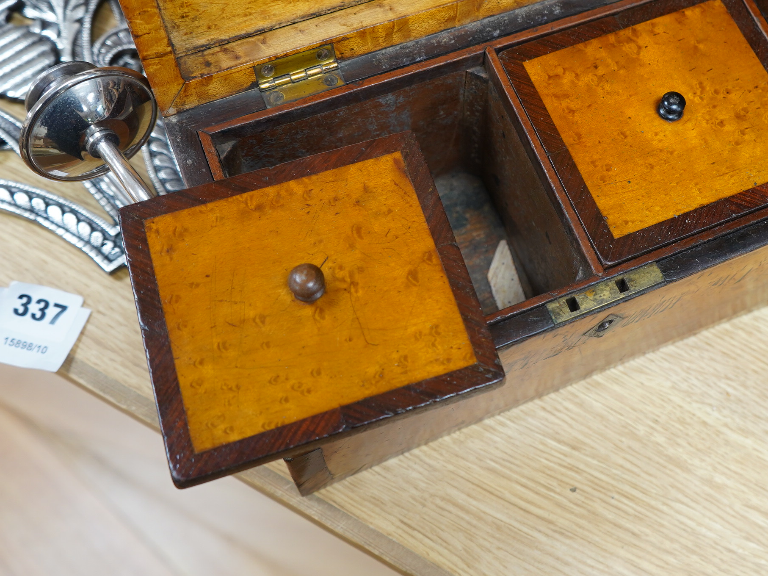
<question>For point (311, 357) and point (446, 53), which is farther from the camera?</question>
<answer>Point (446, 53).</answer>
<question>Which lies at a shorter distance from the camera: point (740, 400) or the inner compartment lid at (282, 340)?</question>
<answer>The inner compartment lid at (282, 340).</answer>
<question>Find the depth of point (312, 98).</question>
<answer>0.443 metres.</answer>
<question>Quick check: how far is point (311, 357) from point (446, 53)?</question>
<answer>0.136 metres.</answer>
